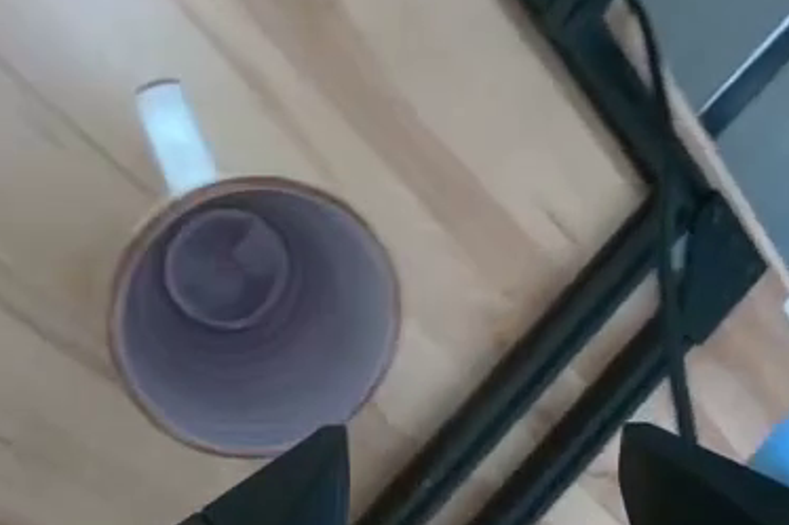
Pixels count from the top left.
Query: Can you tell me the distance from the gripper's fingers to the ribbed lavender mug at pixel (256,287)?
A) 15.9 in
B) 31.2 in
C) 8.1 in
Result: C)
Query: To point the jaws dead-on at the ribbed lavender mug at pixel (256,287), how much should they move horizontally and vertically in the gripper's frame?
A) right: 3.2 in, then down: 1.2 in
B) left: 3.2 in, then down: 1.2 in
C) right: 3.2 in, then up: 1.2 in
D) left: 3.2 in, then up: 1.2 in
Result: B)
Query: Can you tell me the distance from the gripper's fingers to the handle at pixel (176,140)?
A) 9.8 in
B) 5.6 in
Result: B)
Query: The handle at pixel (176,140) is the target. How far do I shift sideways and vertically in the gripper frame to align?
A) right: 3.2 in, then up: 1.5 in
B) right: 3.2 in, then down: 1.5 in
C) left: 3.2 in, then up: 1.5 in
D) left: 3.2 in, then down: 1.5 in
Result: C)
